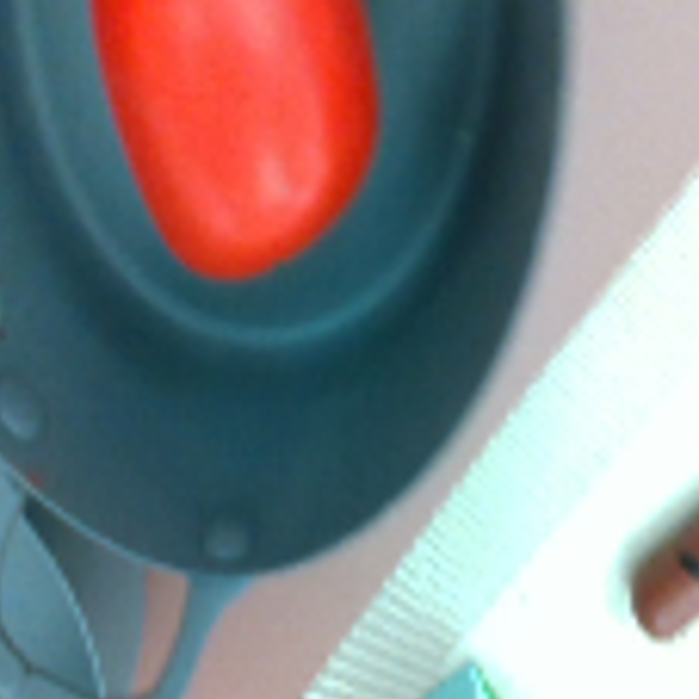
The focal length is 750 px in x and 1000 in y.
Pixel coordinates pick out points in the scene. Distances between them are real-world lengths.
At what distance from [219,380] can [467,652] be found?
0.148 metres

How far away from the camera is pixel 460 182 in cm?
16.0

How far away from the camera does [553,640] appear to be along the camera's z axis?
28.1 centimetres

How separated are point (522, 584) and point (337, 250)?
0.143 m

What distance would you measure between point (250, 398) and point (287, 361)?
11 mm

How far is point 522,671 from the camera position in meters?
0.283

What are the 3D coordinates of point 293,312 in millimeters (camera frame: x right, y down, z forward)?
(-13, -6, 175)

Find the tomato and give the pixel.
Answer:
[238,120]

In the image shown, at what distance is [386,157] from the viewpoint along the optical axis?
163 mm

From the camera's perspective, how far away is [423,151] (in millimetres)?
162

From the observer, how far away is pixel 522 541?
264 mm

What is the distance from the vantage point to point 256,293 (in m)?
0.175

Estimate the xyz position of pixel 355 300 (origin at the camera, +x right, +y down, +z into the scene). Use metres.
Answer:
(0.001, -0.008, 0.171)

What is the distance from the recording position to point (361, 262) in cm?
17.0
